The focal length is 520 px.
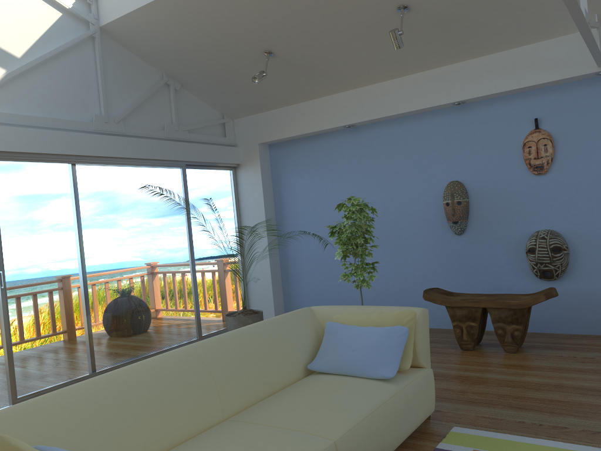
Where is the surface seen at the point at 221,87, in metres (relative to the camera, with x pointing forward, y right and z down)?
(5.75, -0.87, -1.52)

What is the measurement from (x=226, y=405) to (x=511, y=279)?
11.0 ft

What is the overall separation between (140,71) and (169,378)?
3.96 metres

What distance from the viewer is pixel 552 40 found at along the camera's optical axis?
4.38 meters

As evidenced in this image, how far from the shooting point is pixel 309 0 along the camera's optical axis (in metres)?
4.28

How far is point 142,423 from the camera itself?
2.12m

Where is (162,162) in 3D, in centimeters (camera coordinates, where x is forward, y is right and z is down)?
(546, -145, -66)

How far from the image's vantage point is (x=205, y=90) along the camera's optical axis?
5842 millimetres

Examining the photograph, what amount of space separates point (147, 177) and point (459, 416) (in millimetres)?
3740

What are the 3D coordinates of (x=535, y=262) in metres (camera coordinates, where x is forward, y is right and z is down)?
(4.60, 2.08, 0.32)

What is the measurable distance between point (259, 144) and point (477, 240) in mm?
2764

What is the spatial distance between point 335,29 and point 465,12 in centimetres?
110

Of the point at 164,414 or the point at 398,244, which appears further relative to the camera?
the point at 398,244

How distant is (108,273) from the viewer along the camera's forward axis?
16.0 ft

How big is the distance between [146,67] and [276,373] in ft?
12.8

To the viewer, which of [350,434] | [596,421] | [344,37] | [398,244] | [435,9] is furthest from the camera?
[398,244]

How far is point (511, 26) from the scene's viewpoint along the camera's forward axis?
430 centimetres

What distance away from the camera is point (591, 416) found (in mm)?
2878

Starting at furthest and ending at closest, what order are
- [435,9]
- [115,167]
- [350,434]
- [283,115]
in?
[283,115] > [115,167] > [435,9] > [350,434]

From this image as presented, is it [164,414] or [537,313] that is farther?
[537,313]

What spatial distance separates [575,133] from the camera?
4.50 meters

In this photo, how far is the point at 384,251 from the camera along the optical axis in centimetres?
561

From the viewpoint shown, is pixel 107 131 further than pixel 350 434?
Yes
